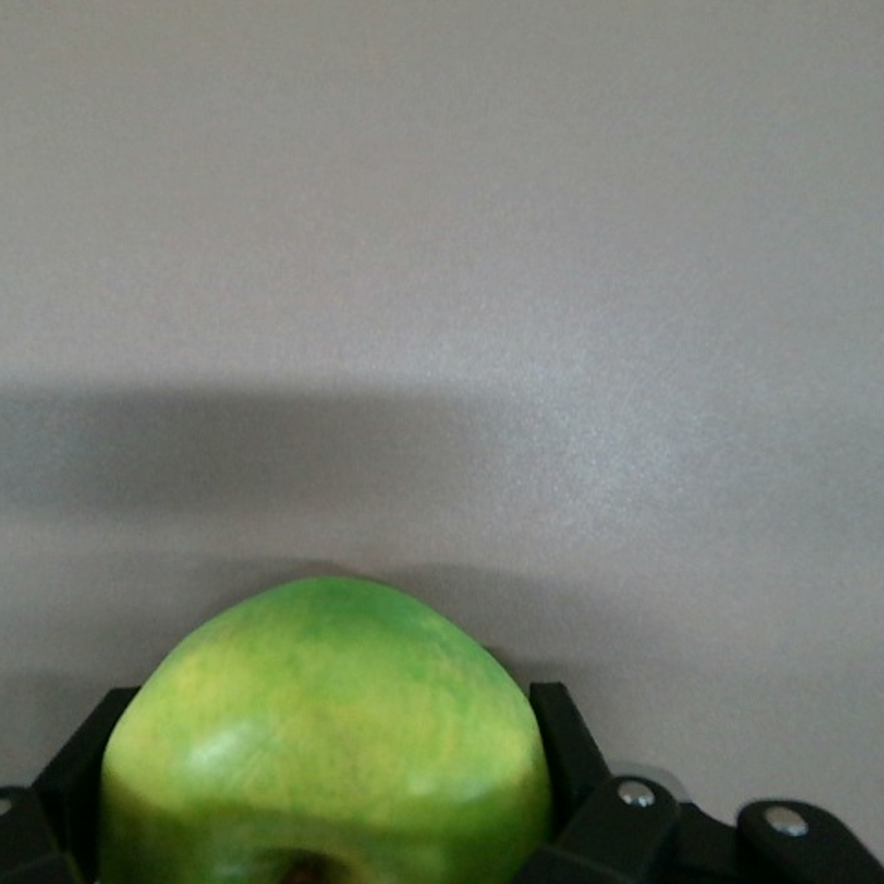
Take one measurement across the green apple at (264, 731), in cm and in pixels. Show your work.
Physical size ≈ 7.2 cm
Edge pixels: (115, 731), (536, 731)
Apparent size = 536 - 115 = 421 px
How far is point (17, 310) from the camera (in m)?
0.170
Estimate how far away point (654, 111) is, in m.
0.167
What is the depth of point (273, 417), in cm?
16.9
